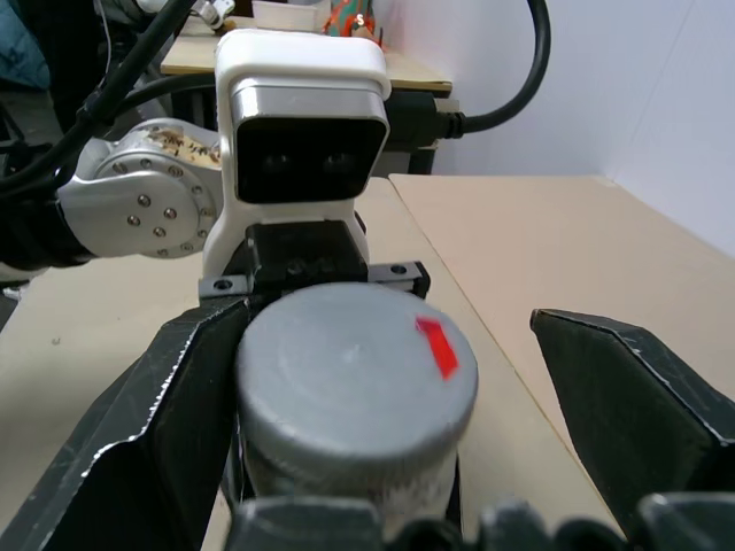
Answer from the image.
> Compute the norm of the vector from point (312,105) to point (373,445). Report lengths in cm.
8.0 cm
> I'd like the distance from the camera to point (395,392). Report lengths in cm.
8.1 cm
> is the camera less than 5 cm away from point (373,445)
nope
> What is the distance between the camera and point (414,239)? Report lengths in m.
0.544 m
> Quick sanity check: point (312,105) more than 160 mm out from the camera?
nope
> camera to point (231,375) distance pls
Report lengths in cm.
8.3 cm
